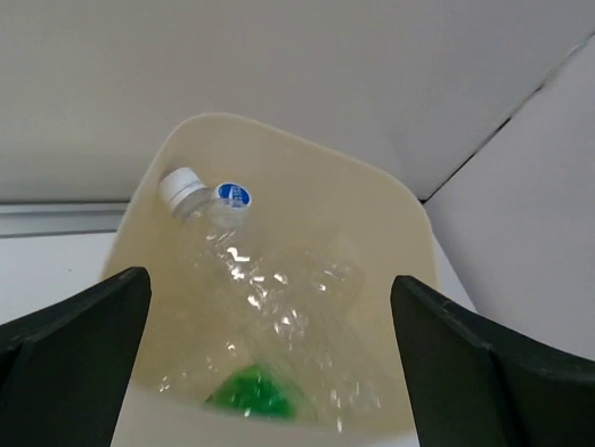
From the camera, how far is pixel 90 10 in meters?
0.35

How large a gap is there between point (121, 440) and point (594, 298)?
1.896 feet

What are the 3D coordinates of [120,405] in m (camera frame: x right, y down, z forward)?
(-0.051, 0.052, 0.126)

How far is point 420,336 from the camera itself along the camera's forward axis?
0.12m

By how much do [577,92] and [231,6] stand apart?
1.555 feet

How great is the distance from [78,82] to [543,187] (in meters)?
0.60

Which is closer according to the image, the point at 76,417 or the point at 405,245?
the point at 76,417

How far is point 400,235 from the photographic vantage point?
35.8cm

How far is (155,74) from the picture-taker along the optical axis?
0.42m

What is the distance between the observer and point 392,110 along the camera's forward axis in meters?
0.58

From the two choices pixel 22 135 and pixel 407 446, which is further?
pixel 407 446

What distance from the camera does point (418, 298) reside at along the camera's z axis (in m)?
0.12

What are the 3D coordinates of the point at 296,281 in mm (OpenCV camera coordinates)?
(-1, 55, 428)

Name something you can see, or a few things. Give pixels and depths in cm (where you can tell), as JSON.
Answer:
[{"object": "green bottle", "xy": [252, 395]}, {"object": "clear crinkled bottle", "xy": [263, 281]}, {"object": "bin", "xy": [263, 130], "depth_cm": 32.9}]

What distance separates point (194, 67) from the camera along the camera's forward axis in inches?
16.93

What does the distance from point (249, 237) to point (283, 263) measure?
5.1 centimetres

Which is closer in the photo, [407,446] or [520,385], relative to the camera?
[520,385]

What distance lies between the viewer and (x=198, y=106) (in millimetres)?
473
